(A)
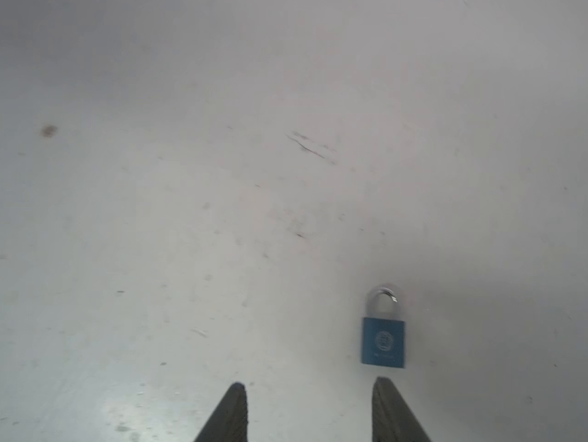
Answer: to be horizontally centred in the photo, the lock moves left.
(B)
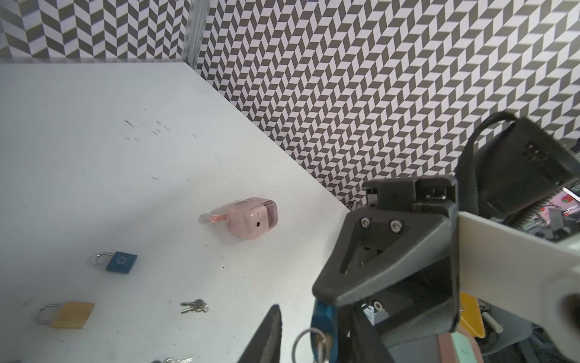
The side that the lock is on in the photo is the left.
